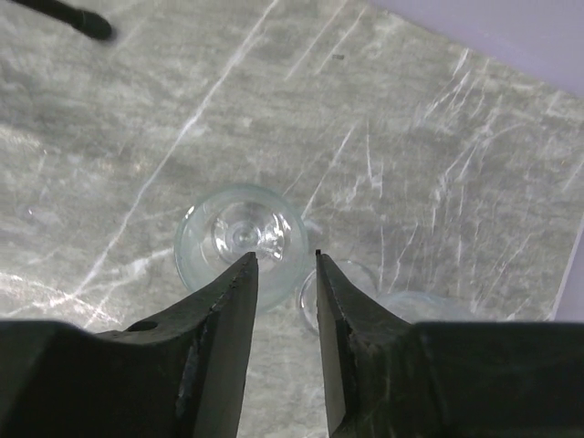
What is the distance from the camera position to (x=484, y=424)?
2.9 centimetres

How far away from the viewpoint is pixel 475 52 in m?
0.318

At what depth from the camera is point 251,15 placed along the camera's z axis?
29.0 centimetres

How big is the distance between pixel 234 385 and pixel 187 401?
0.040 m

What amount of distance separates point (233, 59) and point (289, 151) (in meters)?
0.086

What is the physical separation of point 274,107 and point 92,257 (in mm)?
187

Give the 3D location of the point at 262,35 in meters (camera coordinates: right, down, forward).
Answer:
(-0.030, -0.149, 0.291)

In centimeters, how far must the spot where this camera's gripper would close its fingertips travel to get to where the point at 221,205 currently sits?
15.5

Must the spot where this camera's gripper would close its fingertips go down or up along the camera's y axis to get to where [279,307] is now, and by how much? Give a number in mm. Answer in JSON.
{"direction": "down", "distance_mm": 57}

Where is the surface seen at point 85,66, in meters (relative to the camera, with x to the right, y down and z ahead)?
(-0.164, -0.116, 0.273)

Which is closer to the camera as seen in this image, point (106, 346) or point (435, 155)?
point (106, 346)

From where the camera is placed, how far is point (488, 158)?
32.3 cm

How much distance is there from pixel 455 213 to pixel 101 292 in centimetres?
30.4

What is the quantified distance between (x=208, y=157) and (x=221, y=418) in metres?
0.231

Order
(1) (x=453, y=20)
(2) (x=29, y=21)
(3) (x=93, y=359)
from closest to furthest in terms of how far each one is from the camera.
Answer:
(3) (x=93, y=359), (2) (x=29, y=21), (1) (x=453, y=20)

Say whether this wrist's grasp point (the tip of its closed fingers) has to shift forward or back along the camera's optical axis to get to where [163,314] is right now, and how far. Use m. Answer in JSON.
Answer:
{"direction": "back", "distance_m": 0.065}

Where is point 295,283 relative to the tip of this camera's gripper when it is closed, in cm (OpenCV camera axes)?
(0.2, 3.7, 15.2)

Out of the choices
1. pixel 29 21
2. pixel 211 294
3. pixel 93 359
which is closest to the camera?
pixel 93 359

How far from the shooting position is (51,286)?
275mm

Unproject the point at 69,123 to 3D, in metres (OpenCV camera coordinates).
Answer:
(-0.176, -0.072, 0.273)

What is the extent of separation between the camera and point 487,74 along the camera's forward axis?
32.0 cm

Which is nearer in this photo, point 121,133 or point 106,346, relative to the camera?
point 106,346

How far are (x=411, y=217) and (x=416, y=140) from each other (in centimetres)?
6.7

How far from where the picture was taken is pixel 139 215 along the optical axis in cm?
28.2

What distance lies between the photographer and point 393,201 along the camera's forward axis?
1.021 feet

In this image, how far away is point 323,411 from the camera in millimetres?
308

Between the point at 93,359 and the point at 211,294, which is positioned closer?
the point at 93,359
